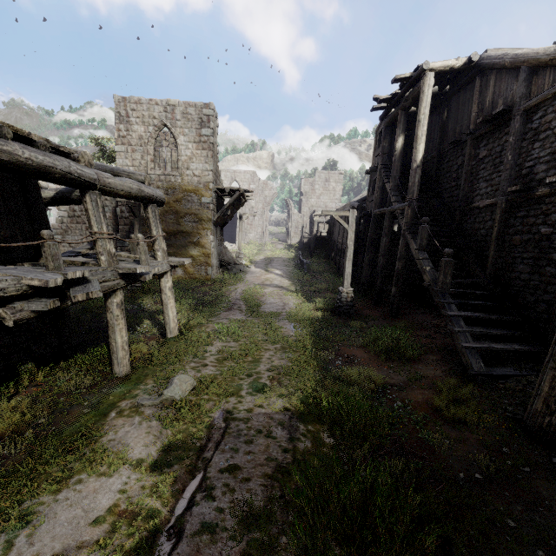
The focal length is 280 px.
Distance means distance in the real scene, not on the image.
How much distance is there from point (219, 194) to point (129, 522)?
19648mm

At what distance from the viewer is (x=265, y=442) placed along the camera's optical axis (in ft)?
15.5

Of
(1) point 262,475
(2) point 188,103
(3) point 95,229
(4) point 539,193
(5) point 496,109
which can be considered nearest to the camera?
(1) point 262,475

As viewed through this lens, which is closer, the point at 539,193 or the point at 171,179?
the point at 539,193

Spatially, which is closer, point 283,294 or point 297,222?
point 283,294

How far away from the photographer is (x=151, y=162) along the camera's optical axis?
17.8 m

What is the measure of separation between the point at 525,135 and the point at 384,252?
6.95 metres

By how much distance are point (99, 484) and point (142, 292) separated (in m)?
14.3

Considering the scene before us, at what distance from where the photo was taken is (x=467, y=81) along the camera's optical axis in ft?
39.1

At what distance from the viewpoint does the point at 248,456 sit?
4375 millimetres

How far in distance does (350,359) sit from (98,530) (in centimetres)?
671

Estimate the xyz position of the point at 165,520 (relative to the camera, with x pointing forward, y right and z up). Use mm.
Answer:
(3393, -1373, -2963)

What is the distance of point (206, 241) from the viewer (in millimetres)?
18609

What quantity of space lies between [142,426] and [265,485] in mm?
2513

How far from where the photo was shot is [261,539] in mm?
3191

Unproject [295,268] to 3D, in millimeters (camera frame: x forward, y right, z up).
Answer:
(24875, 1594, 816)

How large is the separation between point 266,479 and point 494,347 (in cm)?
714

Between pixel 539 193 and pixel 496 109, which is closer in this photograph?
pixel 539 193

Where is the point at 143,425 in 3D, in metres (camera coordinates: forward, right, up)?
(5.00, -2.41, -2.65)

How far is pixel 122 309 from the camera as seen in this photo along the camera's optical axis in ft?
23.1

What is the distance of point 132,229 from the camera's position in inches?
719

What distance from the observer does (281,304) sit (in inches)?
539

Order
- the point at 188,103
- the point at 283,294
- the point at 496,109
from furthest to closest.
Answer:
the point at 188,103 → the point at 283,294 → the point at 496,109
